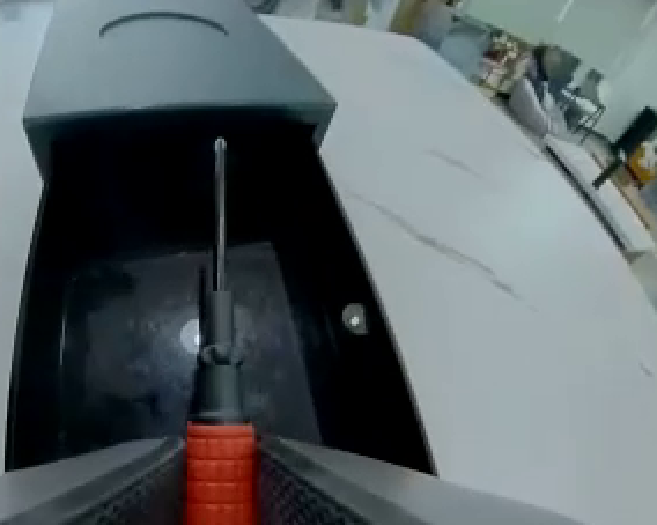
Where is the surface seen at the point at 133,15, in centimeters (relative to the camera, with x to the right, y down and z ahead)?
(-12.5, -17.7, 18.6)

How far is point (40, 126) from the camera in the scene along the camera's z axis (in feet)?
0.355

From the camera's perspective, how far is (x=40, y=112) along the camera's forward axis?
0.109 meters

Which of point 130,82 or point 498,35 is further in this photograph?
point 498,35

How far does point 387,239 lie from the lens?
0.253m

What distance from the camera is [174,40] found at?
17.5 centimetres

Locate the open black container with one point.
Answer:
(102, 341)

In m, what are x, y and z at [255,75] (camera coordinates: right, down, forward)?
(-0.035, -0.102, 0.174)

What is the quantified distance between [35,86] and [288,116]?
5.06 inches

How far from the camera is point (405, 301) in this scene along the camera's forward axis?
0.226 m

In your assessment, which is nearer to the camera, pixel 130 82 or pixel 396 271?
pixel 130 82

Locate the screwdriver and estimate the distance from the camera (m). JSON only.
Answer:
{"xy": [216, 479], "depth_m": 0.081}

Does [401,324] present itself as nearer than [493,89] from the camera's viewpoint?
Yes

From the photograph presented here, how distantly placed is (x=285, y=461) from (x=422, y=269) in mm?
186

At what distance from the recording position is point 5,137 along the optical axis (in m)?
0.185

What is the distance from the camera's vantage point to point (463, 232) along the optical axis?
0.286 metres

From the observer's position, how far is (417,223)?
27.3 cm

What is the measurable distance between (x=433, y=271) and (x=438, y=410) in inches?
3.76

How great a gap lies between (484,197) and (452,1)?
3.705 m
